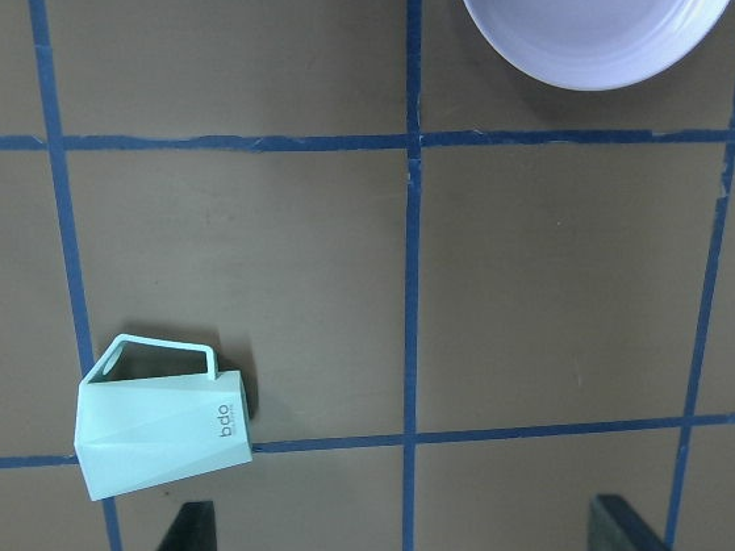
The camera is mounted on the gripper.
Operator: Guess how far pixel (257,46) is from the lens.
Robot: 40.4 cm
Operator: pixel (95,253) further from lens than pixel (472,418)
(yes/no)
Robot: No
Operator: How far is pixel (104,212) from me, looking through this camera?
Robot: 41.7 cm
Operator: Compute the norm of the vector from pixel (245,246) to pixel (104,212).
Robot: 9.8 cm
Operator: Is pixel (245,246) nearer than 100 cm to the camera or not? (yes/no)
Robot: Yes
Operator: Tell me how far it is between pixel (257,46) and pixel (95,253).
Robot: 18.0 cm
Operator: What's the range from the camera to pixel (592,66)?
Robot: 42.2 cm
